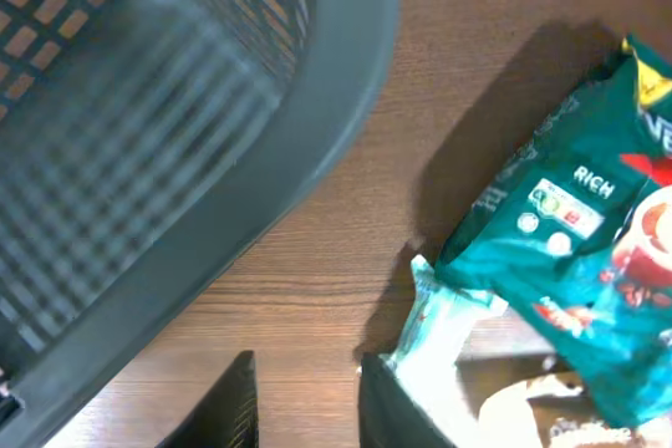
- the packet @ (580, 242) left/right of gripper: right
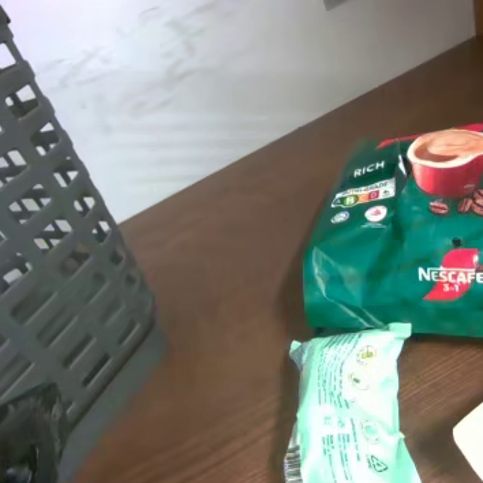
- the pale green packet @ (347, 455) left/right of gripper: right
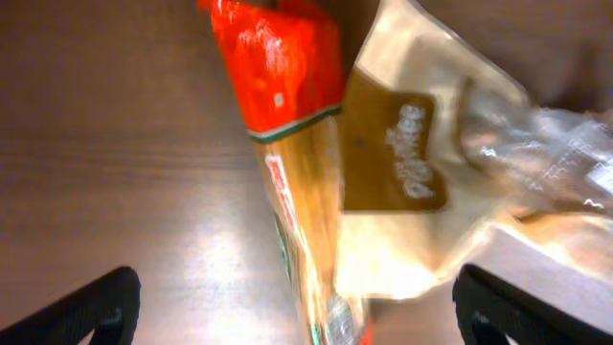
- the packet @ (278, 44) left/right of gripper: left
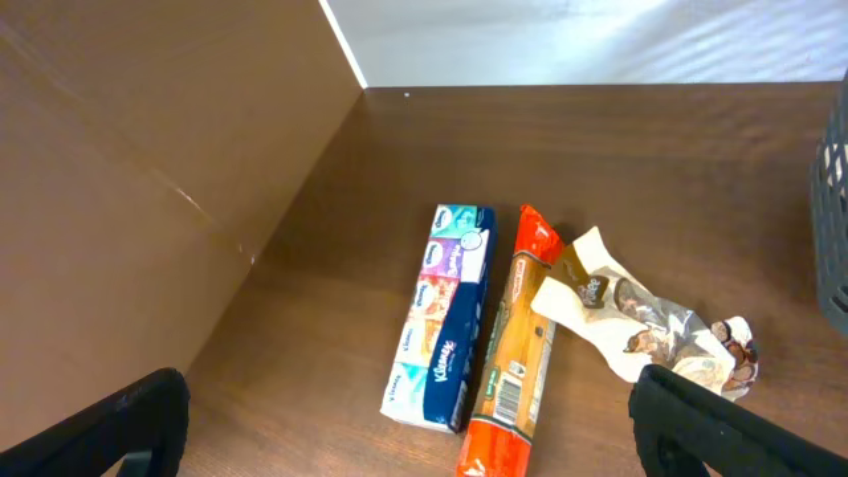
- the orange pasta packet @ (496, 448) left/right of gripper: right
